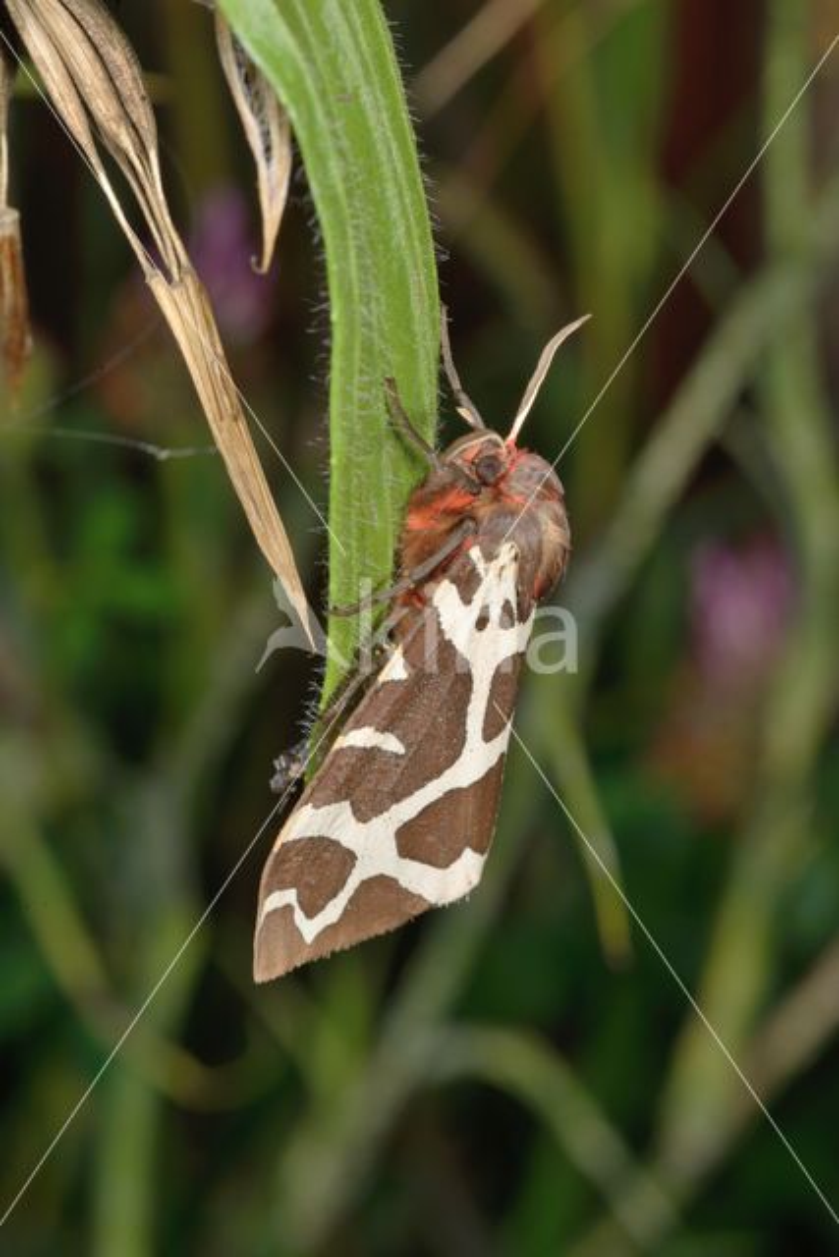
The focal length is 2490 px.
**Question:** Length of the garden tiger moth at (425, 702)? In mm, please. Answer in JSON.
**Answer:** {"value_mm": 39}

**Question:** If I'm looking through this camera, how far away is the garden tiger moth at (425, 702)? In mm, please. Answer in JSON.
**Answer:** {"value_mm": 144}

